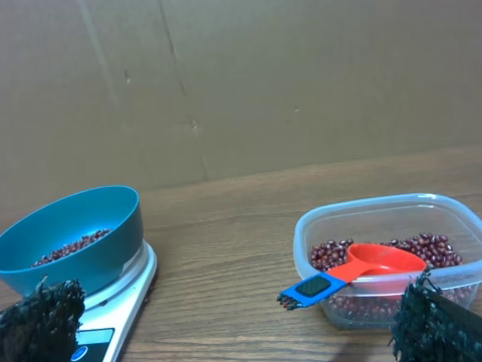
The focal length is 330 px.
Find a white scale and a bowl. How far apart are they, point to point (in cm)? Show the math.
White scale: pixel (112, 306), depth ≈ 34.8 cm
Bowl: pixel (101, 207), depth ≈ 44.5 cm
Gap in the image plane ≈ 11.1 cm
Depth gap = 44.5 - 34.8 = 9.7 cm
Total distance = √(gap in the image plane² + depth gap²) = √(11.1² + 9.7²) = 14.7 cm
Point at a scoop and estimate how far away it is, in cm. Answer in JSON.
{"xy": [374, 259], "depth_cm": 28.1}
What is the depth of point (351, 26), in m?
0.514
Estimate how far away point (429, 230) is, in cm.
32.8
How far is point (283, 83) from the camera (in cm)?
56.5
